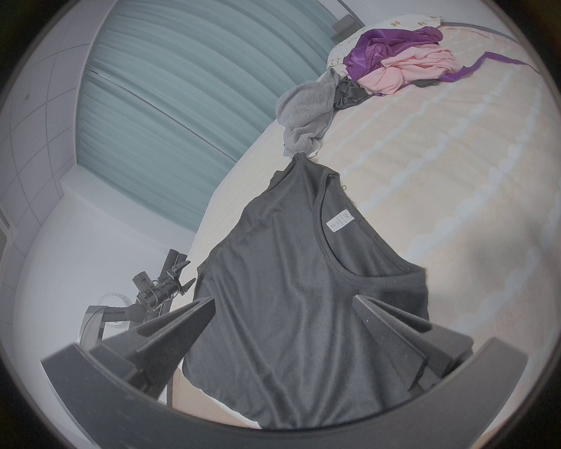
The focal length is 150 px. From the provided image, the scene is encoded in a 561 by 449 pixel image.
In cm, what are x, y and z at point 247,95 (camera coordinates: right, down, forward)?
(-29.7, -115.9, 109.3)

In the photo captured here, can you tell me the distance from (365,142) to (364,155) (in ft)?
0.112

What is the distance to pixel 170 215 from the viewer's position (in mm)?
2195

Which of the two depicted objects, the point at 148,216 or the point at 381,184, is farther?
the point at 148,216

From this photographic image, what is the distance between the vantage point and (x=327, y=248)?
17.8cm

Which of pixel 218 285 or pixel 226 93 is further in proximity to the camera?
pixel 226 93

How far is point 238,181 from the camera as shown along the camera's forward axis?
2.573 ft

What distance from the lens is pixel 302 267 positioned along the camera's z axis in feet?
0.630

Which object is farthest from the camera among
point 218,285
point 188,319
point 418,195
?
point 218,285

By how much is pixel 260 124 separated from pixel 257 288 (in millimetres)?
1521

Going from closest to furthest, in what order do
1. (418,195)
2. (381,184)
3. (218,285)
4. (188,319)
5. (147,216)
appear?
(188,319), (418,195), (381,184), (218,285), (147,216)

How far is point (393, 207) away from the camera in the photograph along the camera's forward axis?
0.462 feet

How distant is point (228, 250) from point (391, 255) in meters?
0.376

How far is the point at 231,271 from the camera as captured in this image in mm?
345

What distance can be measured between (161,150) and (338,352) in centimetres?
217.8

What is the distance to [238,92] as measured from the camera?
1068mm

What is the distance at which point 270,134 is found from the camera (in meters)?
0.811

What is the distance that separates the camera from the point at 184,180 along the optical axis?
1.749 meters

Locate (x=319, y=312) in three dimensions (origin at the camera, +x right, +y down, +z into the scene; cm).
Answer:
(4.2, 9.4, 14.6)

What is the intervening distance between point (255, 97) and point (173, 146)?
41.81 inches

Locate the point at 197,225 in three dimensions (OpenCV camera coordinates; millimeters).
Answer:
(-1430, 25, 2440)

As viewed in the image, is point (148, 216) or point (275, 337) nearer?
point (275, 337)

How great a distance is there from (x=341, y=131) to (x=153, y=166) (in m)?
2.213
